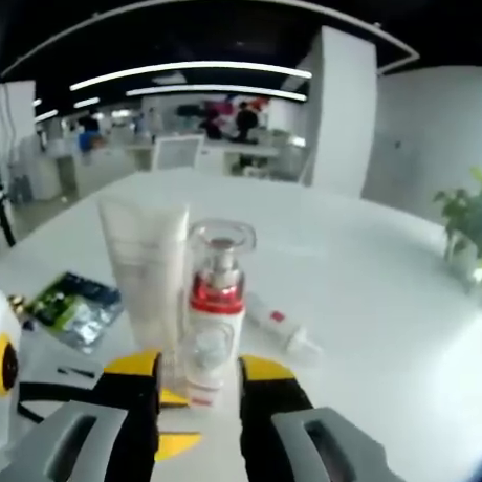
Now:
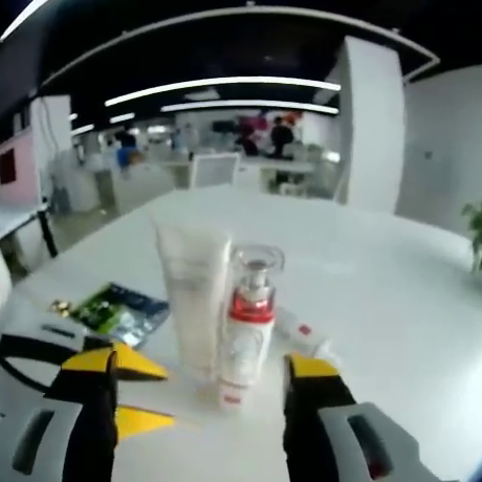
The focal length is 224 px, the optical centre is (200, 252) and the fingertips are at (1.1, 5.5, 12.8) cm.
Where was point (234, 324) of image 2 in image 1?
[197, 315]
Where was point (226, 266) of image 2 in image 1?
[183, 246]
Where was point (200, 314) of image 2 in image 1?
[155, 304]
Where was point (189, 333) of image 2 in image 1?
[144, 326]
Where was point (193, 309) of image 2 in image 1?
[145, 300]
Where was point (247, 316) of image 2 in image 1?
[213, 307]
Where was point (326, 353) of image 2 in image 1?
[302, 342]
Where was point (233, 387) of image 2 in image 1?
[201, 387]
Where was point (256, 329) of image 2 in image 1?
[224, 321]
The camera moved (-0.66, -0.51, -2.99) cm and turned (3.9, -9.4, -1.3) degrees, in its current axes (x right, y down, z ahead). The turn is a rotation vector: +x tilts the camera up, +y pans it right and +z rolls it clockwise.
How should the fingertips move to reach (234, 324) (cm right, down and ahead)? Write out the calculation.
Same point in image 1: (197, 315)
Lens distortion: small
Corrected for the turn = (197, 315) rotated by (-3.9, 9.4, 1.3) degrees = (233, 333)
Parallax in y = 333 - 324 = 9 px, too small to triangulate
Estimated depth ~ 16.9 cm
Right of the camera ~ 2.6 cm
Down from the camera ~ 5.7 cm
From the fingertips = (right, down, depth) - fingertips = (2.6, 5.7, 16.9) - (1.1, 5.5, 12.8) = (1.5, 0.2, 4.1) cm
Would the fingertips close on that exact spot? no
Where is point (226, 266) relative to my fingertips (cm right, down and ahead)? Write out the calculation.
Same point in image 1: (183, 246)
Lens distortion: small
Corrected for the turn = (183, 246) rotated by (-3.9, 9.4, 1.3) degrees = (220, 261)
Parallax in x = 220 - 226 = -6 px, too small to triangulate
Estimated depth ~ 15.7 cm
Right of the camera = (x - centre x) * depth / focal length = (226 - 200) * 15.7 / 224 = 1.8 cm
Down from the camera = (y - centre y) * depth / focal length = (266 - 252) * 15.7 / 224 = 1.0 cm
From the fingertips = (right, down, depth) - fingertips = (1.8, 1.0, 15.7) - (1.1, 5.5, 12.8) = (0.7, -4.5, 2.9) cm
Would the fingertips close on that exact spot? no
